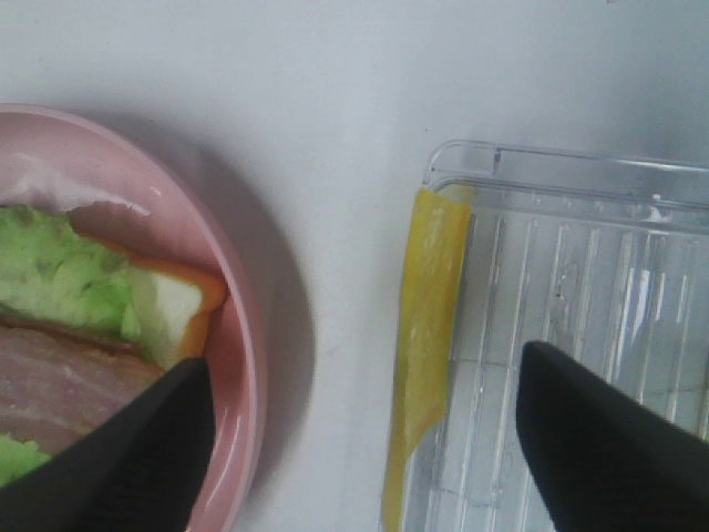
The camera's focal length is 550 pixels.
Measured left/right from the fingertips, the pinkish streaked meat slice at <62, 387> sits 104 mm to the left.
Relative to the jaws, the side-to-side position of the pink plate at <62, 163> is 115 mm to the left.
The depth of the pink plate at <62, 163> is 223 mm.
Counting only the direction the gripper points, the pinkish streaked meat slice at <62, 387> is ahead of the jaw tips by 71 mm.
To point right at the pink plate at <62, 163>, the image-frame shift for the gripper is up.
